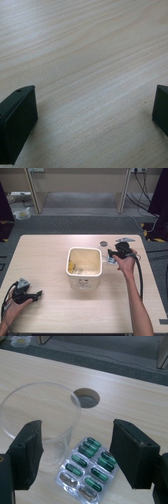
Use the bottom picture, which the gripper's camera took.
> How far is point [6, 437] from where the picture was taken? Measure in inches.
8.3 in
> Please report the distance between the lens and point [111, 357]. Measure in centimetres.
150.9 cm
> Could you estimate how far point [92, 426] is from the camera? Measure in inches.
9.4 in
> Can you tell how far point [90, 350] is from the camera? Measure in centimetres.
155.0 cm
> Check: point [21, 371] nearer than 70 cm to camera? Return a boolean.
True
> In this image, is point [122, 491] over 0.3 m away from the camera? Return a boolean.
False
